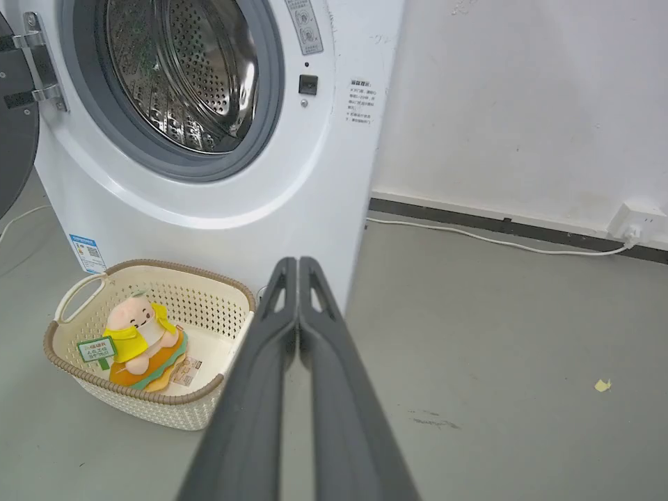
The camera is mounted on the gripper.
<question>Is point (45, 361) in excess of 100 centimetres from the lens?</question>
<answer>No</answer>
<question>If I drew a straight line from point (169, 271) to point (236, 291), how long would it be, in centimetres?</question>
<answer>13.9 centimetres</answer>
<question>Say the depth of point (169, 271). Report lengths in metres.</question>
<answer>0.607 metres</answer>
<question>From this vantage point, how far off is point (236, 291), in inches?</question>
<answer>23.4 inches</answer>
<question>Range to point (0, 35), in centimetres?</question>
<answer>38.2 centimetres</answer>
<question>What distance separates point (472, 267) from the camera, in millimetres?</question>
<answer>945 millimetres</answer>
